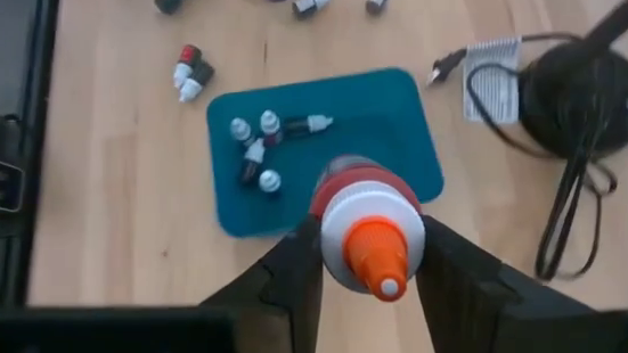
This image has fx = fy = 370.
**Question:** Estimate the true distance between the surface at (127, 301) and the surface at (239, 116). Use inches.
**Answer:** 7.7

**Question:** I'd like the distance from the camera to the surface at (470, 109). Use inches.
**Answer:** 15.2

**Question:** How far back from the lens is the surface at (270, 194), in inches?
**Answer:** 14.3

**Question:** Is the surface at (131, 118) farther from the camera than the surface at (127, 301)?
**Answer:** Yes.

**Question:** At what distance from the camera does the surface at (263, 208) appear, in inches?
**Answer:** 14.2

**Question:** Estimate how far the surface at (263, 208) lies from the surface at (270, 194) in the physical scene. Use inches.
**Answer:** 0.6

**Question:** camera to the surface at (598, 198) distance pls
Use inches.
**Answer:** 13.9

